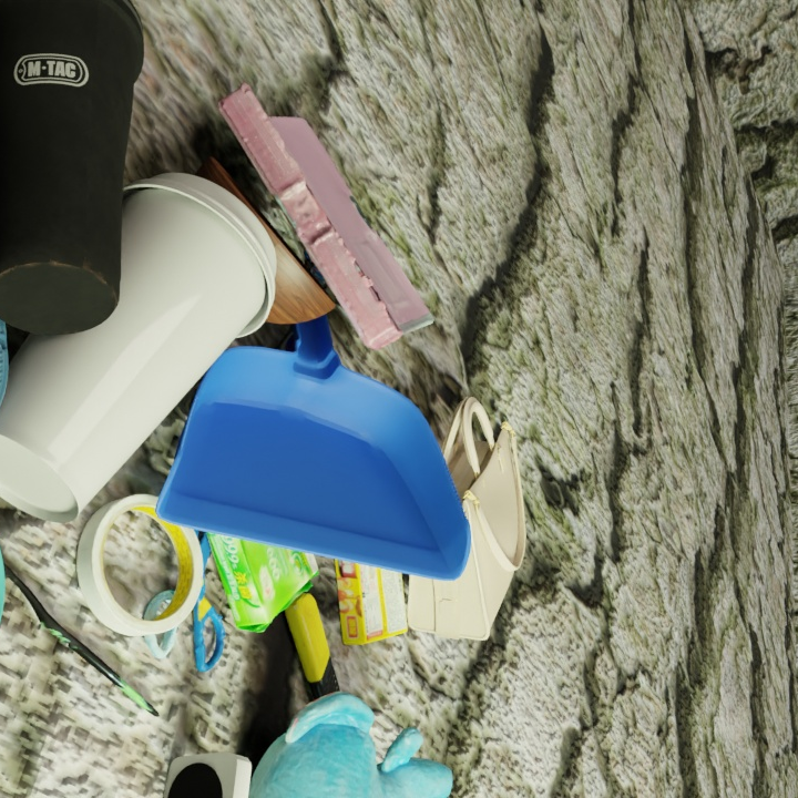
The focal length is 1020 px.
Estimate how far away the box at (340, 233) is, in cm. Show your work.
Edges: (242, 85), (402, 334)
Physical size across the view ≈ 25.3 cm
Size in pixels = √((402 - 242)² + (334 - 85)²) = 296 px
Distance = focal length · physical size / size in pixels = 1020 · 25.3 / 296 = 87.2 cm
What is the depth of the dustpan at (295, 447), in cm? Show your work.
Edges: (165, 481), (470, 545)
Physical size across the view ≈ 24.6 cm
Size in pixels = √((470 - 165)² + (545 - 481)²) = 312 px
Distance = focal length · physical size / size in pixels = 1020 · 24.6 / 312 = 80.4 cm
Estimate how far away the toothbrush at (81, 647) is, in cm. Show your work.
Edges: (4, 567), (155, 715)
Physical size across the view ≈ 13.2 cm
Size in pixels = √((155 - 4)² + (715 - 567)²) = 211 px
Distance = focal length · physical size / size in pixels = 1020 · 13.2 / 211 = 63.8 cm
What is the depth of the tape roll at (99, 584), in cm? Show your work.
Edges: (139, 494), (139, 636)
Physical size across the view ≈ 9.6 cm
Size in pixels = 636 - 494 = 142 px
Distance = focal length · physical size / size in pixels = 1020 · 9.6 / 142 = 69.0 cm
